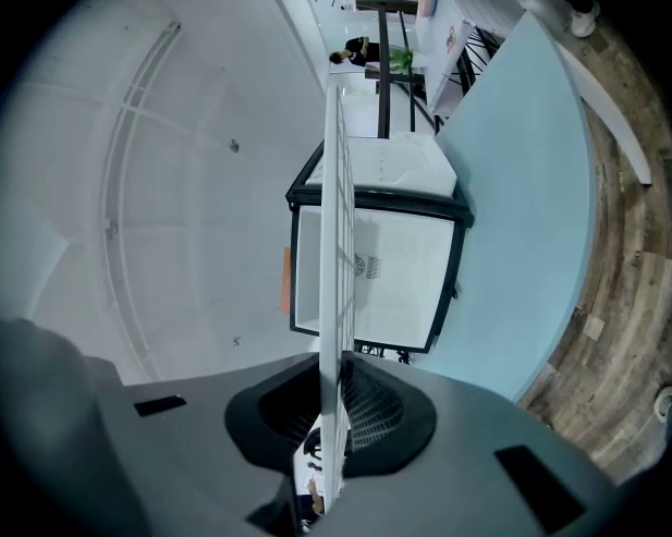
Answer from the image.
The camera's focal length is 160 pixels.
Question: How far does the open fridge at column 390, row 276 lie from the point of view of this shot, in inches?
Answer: About 24.0 inches.

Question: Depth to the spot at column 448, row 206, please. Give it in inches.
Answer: About 12.6 inches.

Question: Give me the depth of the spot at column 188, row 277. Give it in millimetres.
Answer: About 1937 millimetres.

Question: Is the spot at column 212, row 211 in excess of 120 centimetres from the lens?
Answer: yes

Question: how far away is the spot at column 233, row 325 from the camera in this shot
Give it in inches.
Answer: Its depth is about 106.7 inches.

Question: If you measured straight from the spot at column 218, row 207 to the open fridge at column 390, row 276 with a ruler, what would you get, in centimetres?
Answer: Just about 283.7 centimetres.

